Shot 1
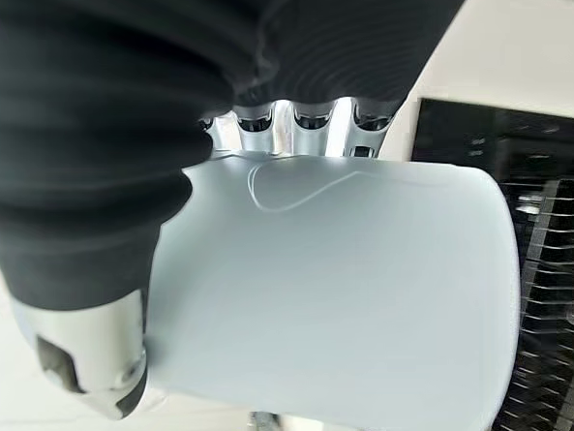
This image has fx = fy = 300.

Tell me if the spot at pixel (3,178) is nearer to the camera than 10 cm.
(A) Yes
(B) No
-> (A)
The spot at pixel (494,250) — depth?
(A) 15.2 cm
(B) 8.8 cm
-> (B)
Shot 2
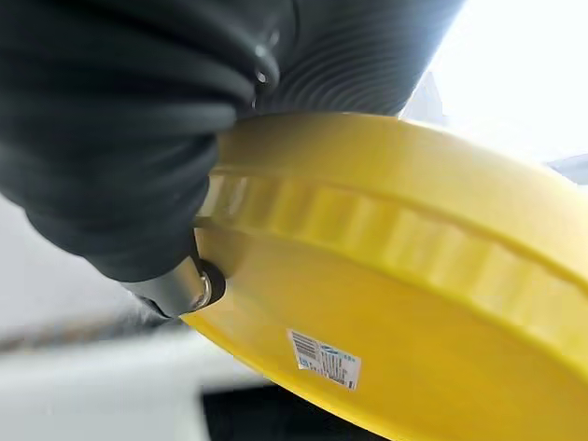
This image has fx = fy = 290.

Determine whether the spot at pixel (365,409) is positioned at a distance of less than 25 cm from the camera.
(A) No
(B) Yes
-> (B)
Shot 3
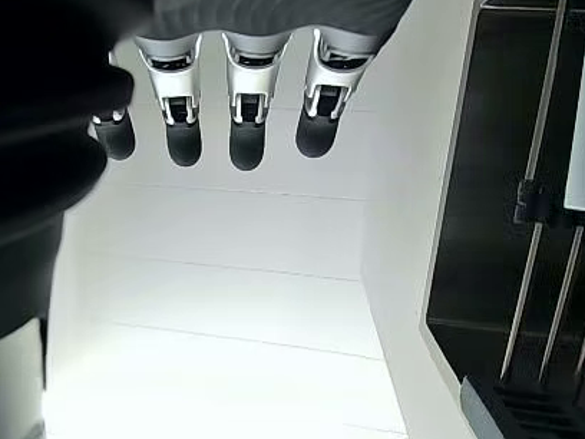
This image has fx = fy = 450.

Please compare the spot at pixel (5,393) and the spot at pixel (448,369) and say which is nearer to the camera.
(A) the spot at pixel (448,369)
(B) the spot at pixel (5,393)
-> (B)
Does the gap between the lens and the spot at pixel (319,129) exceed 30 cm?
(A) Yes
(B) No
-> (B)
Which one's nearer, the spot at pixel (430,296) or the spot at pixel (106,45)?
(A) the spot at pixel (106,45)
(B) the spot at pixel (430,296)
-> (A)
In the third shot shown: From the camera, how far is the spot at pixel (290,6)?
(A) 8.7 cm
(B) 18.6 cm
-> (A)
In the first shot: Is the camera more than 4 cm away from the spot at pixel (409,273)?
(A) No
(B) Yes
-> (B)
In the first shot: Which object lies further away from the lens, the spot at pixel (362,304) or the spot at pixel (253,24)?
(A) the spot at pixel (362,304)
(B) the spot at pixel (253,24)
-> (A)
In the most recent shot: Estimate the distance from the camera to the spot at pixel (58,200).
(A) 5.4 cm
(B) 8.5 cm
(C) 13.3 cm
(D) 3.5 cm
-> (A)
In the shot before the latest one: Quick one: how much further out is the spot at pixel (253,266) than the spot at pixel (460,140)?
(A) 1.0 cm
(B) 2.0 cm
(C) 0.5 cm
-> (B)
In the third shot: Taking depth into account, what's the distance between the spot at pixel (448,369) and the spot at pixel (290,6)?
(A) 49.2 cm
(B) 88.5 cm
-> (A)
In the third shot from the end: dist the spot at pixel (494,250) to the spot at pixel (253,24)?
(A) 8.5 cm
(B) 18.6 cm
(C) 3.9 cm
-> (A)
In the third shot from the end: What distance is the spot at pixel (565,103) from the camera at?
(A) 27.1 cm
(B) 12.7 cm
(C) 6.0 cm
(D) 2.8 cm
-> (A)
